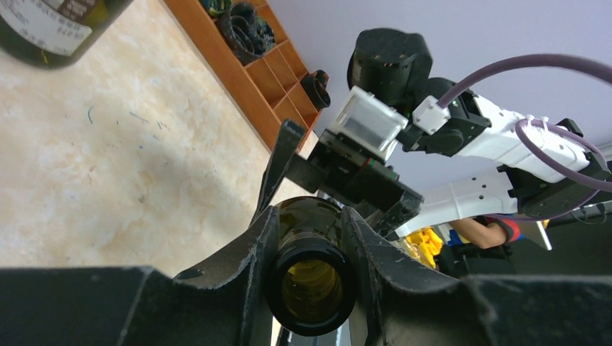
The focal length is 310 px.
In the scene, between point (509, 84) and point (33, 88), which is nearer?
point (33, 88)

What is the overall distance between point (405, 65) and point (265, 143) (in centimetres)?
34.5

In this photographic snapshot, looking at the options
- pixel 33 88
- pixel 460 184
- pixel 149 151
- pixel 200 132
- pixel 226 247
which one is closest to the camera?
pixel 226 247

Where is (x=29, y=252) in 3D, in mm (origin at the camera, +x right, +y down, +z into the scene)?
(-225, 64, 246)

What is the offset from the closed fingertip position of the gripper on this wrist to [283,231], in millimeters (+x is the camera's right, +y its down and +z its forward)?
(-11, 4, -25)

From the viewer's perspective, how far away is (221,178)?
1.491ft

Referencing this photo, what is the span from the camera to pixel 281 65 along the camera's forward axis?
65.7 cm

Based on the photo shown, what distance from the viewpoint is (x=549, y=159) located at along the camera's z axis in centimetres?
37.4

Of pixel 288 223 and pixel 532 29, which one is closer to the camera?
pixel 288 223

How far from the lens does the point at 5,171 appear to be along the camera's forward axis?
0.821 ft

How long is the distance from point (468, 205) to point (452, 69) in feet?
1.172

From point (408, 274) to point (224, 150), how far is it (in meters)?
0.441

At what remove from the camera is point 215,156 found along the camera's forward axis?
458 millimetres

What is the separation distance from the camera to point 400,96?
0.310 metres

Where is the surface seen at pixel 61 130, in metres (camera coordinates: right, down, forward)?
(-0.239, -0.040, 0.295)

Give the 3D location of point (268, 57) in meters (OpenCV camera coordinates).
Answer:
(-0.089, -0.239, 0.641)

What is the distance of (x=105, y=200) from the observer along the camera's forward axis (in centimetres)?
30.8

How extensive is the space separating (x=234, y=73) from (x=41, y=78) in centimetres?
26.6

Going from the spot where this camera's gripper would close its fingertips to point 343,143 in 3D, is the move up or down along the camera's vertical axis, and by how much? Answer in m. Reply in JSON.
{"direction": "up", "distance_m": 0.045}

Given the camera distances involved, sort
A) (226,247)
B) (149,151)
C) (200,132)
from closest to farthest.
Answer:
(226,247)
(149,151)
(200,132)

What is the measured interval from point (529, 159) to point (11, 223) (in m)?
0.535

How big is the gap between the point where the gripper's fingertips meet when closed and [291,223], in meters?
0.022

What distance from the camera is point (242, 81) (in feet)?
1.704

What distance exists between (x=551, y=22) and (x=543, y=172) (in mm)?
398

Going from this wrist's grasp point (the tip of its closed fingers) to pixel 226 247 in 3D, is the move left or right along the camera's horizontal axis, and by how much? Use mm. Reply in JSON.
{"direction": "left", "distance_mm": 26}

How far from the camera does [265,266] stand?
7.9 cm

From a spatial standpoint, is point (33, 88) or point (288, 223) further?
point (33, 88)
